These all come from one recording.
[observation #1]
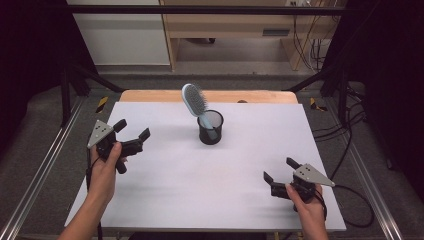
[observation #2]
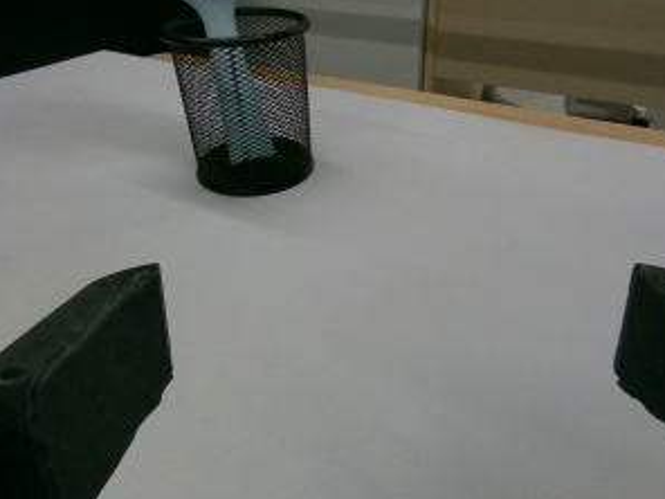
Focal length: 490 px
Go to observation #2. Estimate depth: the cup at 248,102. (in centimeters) About 28.6 cm
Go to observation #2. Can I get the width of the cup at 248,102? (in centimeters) About 7.6 cm
